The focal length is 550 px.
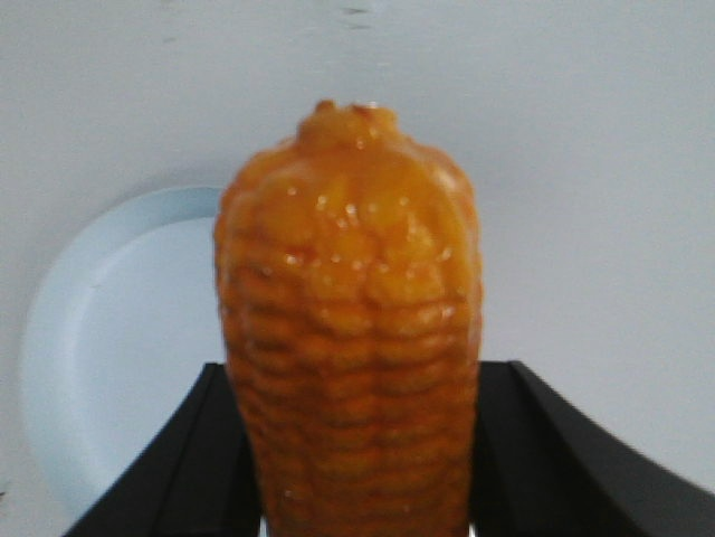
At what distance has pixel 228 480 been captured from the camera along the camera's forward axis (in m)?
0.079

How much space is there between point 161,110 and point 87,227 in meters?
0.068

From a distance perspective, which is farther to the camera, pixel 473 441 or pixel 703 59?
pixel 703 59

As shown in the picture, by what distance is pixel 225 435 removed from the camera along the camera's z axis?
0.088 m

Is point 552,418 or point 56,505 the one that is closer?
point 552,418

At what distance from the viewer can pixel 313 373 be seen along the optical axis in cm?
8.0

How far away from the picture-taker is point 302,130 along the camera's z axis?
96 mm

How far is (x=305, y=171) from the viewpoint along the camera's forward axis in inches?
3.34

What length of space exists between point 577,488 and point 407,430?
2.5 centimetres

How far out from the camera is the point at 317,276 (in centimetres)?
7.9

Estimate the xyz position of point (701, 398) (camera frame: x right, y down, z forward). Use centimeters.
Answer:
(14.9, 6.1, 23.7)

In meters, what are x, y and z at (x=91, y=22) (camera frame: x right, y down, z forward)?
(-0.128, -0.113, 0.270)

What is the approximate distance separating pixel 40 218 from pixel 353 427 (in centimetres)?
25.0

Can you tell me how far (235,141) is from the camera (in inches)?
10.32

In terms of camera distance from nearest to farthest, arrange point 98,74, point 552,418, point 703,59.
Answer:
point 552,418 → point 703,59 → point 98,74

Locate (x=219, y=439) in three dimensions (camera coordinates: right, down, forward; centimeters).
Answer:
(-2.1, 2.9, 8.8)

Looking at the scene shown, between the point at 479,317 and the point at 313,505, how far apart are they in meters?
0.164

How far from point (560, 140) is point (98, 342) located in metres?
0.236

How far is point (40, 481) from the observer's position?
27.5 centimetres

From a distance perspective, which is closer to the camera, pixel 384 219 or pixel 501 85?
pixel 384 219

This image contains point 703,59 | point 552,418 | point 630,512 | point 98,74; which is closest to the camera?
point 630,512

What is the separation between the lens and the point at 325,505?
86 millimetres

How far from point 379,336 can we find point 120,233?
0.731ft
